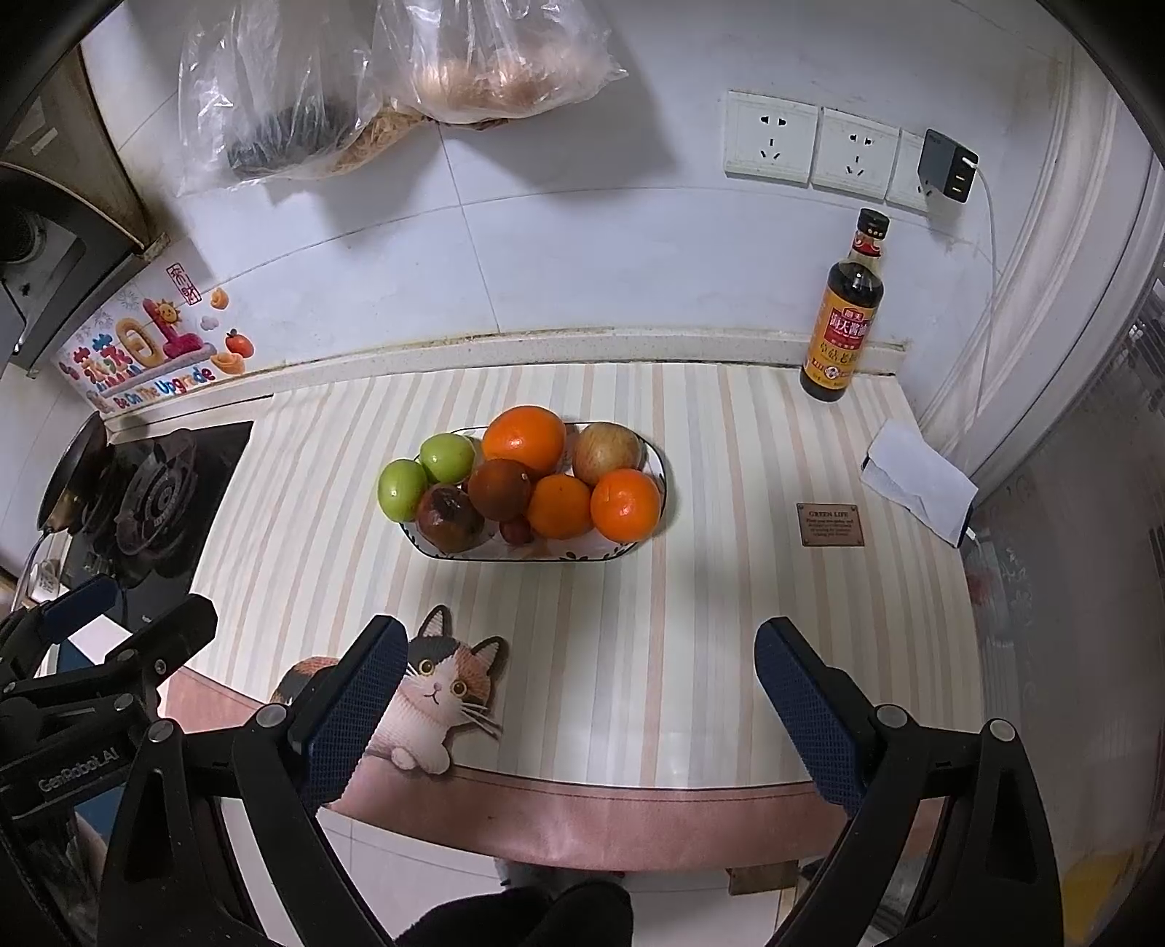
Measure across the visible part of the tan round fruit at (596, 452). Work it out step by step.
Real span ~ 6.7 cm
Edges: (572, 462), (638, 437)
Span in pixels = sqrt((638 - 572)**2 + (462 - 437)**2) = 71 px
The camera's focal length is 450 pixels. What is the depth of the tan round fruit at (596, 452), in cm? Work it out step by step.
Depth = focal length * real span / span in pixels = 450 * 6.7 / 71 = 42.5 cm
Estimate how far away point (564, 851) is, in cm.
29.3
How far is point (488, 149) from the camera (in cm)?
33.0
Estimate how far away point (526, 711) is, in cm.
36.3
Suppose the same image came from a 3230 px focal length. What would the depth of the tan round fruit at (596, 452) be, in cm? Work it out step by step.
Depth = focal length * real span / span in pixels = 3230 * 6.7 / 71 = 304.8 cm
